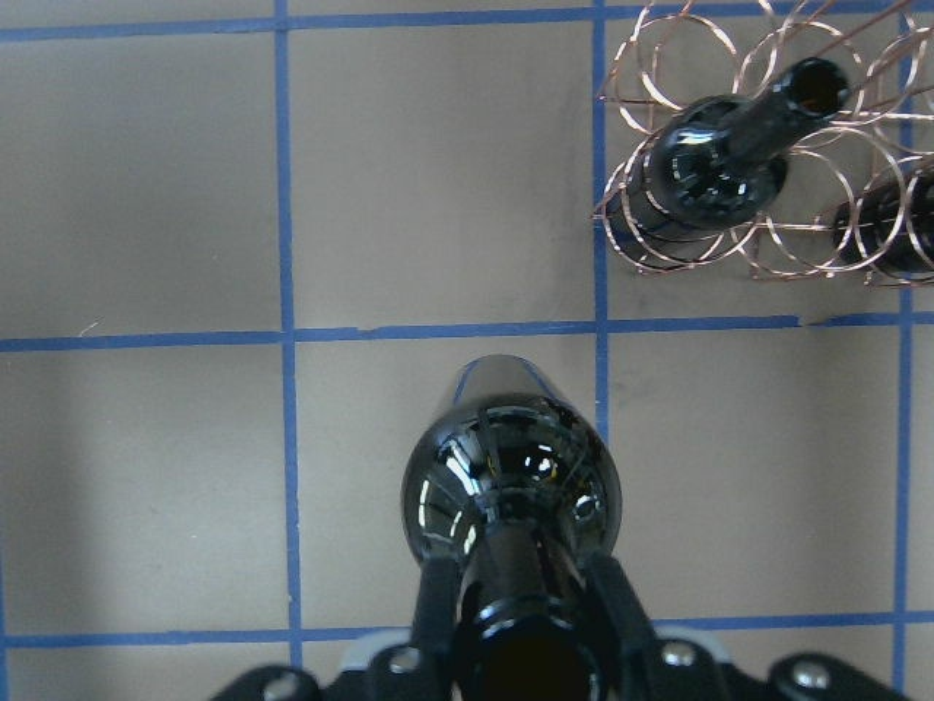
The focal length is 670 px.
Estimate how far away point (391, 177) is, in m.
0.522
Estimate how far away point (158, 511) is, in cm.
53.5
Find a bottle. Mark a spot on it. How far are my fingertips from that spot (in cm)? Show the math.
Where the fingertips would meet: pixel (521, 600), depth: about 16.0 cm
Bottle: pixel (715, 167), depth: about 33.9 cm
Ahead = object depth - fingertip depth = 33.9 - 16.0 = 17.9 cm
Right of the fingertips: about 11.0 cm
Down from the fingertips: about -15.0 cm
Distance = sqrt(ahead^2 + right^2 + down^2) = sqrt(17.9^2 + 11.0^2 + (-15.0)^2) = 25.8 cm
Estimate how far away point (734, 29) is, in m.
0.516
